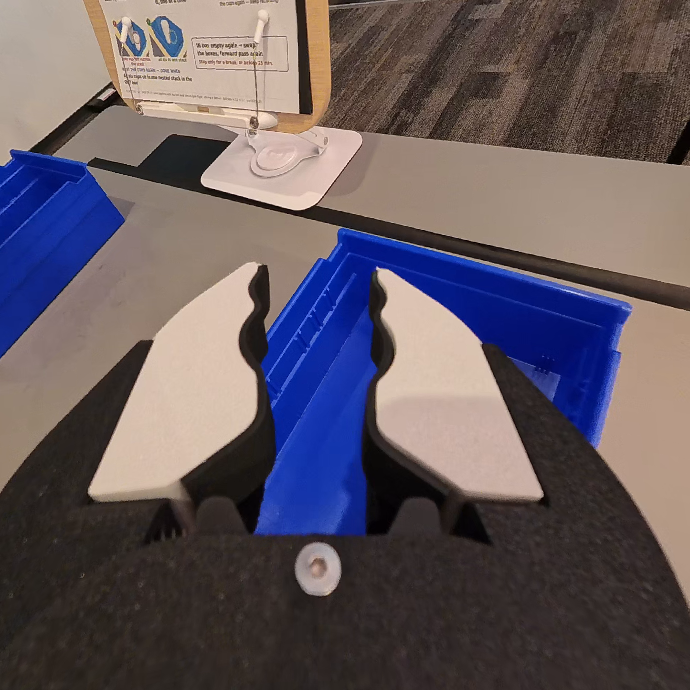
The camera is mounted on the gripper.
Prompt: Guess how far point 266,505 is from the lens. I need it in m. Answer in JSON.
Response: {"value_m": 0.335}

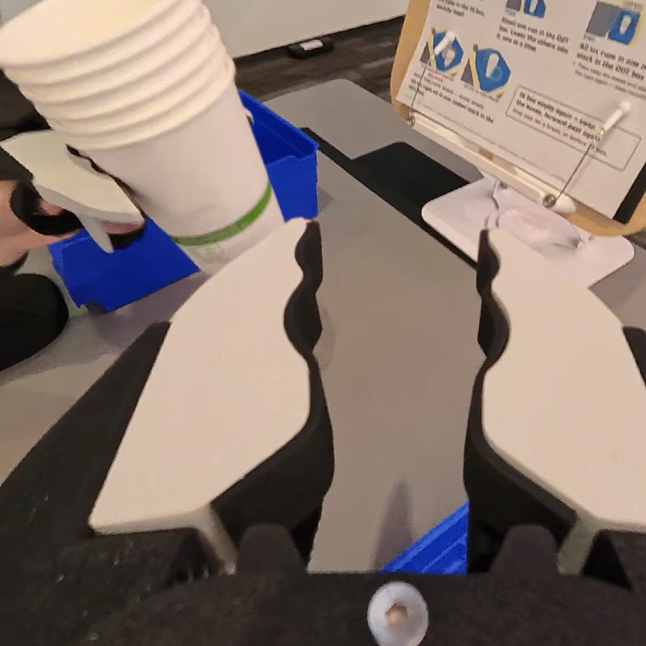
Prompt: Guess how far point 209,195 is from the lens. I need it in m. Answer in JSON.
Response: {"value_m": 0.266}

